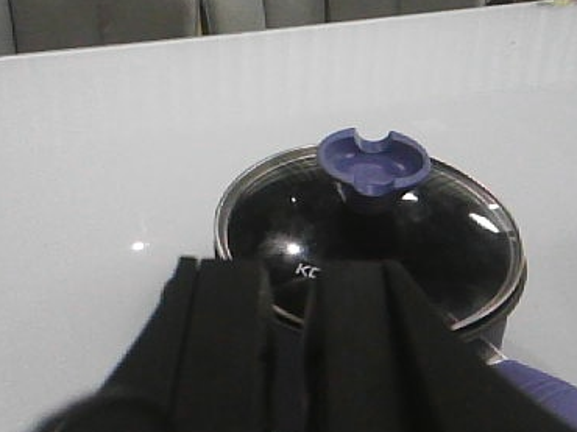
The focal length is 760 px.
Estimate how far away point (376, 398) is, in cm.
8.4
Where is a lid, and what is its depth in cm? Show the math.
Pixel: (379, 216)
Edge pixels: (215, 223), (518, 232)
Apparent span = sqrt((518 - 215)**2 + (232 - 223)**2) = 303 px
Real span ~ 17.0 cm
Depth = focal length * real span / apparent span = 760 * 17.0 / 303 = 42.6 cm
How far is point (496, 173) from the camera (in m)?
0.670
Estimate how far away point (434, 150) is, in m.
0.704
